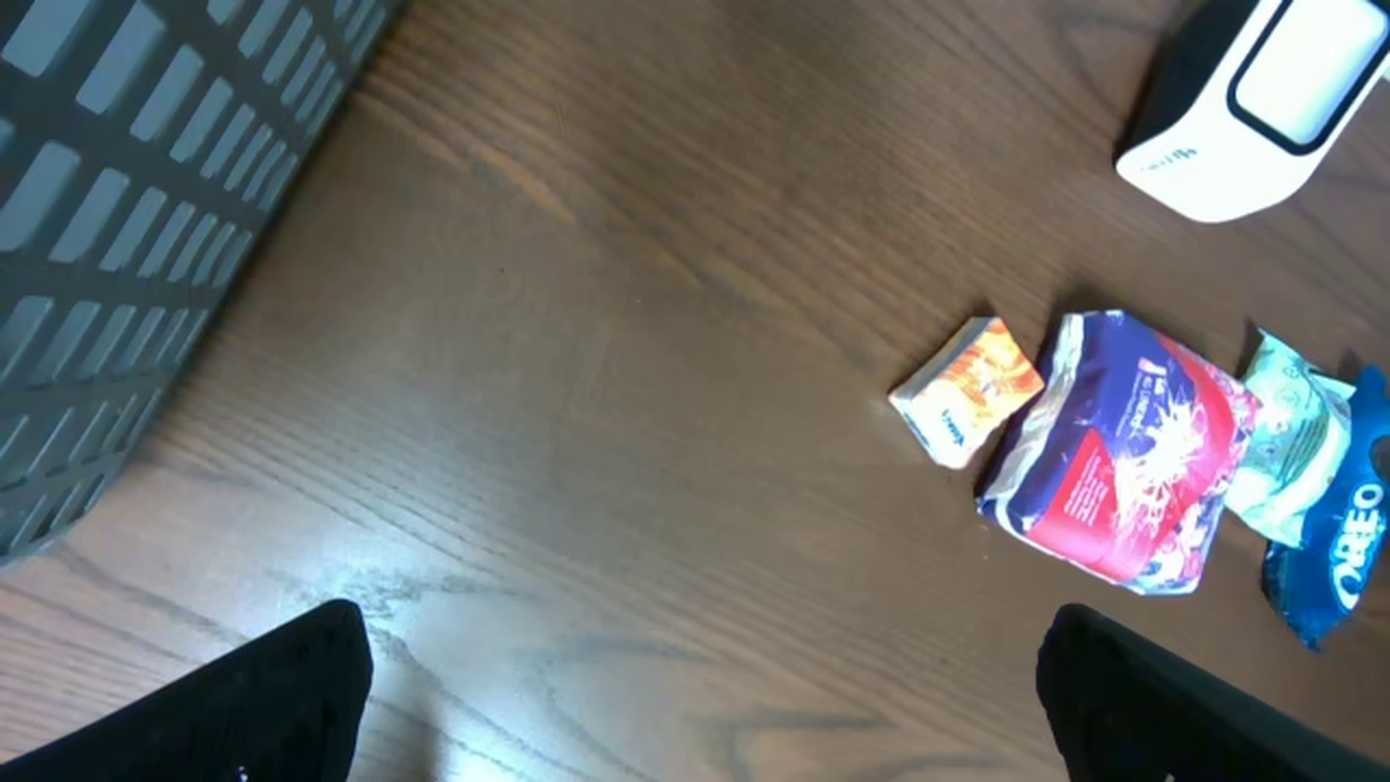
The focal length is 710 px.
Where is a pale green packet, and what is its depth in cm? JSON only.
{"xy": [1299, 442], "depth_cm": 42.7}
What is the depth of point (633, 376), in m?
0.38
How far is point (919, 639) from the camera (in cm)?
41.8
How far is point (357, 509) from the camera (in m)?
0.35
